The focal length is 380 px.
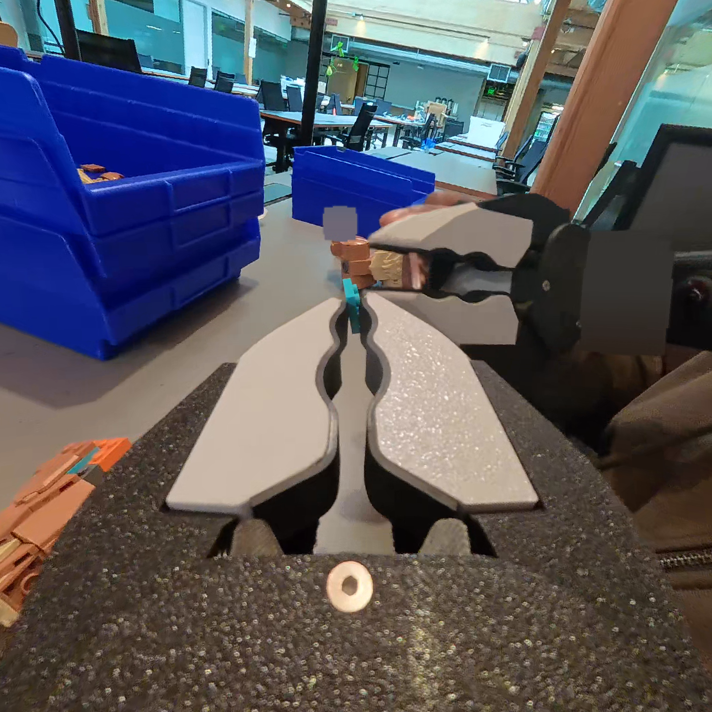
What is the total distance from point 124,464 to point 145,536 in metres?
0.017

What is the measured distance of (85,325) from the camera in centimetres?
25.9

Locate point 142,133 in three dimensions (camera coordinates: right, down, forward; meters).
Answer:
(-0.222, -0.233, 0.375)

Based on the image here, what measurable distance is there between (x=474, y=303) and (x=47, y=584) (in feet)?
0.584

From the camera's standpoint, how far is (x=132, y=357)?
29.1 cm

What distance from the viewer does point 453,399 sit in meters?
0.085

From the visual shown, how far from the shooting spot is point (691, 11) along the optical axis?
3593mm

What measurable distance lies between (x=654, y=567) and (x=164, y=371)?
0.295 metres

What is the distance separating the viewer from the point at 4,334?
28.5cm

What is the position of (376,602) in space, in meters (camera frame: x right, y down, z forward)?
(0.003, 0.031, 0.051)

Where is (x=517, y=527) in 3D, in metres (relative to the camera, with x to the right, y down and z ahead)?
(0.026, 0.027, 0.063)

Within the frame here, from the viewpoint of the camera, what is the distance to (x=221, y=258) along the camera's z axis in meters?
0.344

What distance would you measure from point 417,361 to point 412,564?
0.164 feet

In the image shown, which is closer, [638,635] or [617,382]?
[638,635]

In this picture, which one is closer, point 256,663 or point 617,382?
point 256,663

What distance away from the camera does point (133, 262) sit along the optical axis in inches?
9.67

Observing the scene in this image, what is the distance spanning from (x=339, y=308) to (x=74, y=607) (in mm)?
87

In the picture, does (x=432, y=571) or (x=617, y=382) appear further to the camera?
(x=617, y=382)

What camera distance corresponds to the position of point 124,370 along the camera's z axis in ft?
0.911

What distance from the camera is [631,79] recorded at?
4.010ft
